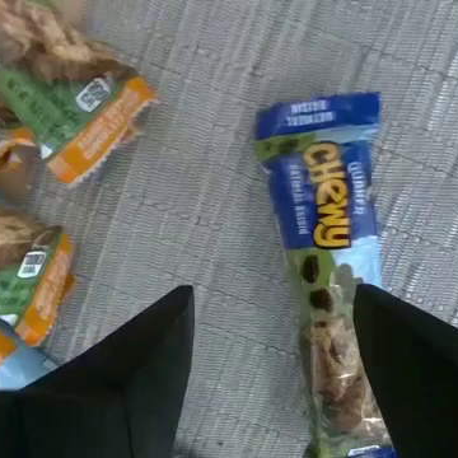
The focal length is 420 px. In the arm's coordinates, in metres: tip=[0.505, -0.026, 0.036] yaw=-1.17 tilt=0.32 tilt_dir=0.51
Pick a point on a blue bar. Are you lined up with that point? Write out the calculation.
Blue bar: pixel (323, 275)
Spot straight below the gripper: (268, 276)
Gap right in the picture ≈ 0.017 m
Gap up in the picture ≈ 0.002 m
Picture right, in the arm's axes = (cos(yaw), sin(yaw)) = (cos(-1.17), sin(-1.17)) = (0.390, -0.921)
Picture up, in the arm's axes = (-sin(yaw), cos(yaw)) = (0.921, 0.390)
Move = gap right * picture right + gap up * picture up = 0.017 * (0.390, -0.921) + 0.002 * (0.921, 0.390) = (0.008, -0.015) m
Target = tip + move = (0.505, -0.026) + (0.008, -0.015) = (0.513, -0.041) m
Length of the move = sqrt(0.008^2 + (-0.015)^2) = 0.017 m
Lined up (within 0.02 m)? 0.017 < 0.02, so yes
